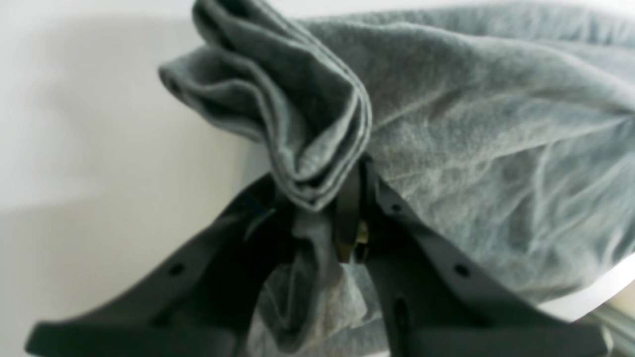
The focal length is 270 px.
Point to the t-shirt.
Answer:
[471,148]

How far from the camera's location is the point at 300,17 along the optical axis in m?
0.111
